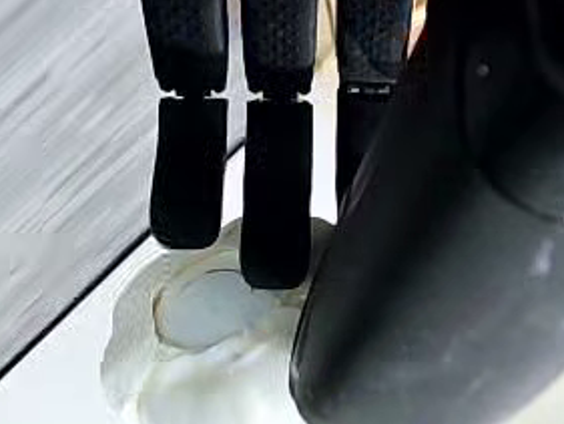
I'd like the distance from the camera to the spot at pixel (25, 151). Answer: 1.443 meters
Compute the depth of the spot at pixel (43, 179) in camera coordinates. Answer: 1.586 meters
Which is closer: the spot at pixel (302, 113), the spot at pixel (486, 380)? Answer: The spot at pixel (486, 380)
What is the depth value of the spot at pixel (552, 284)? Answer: 0.058 meters
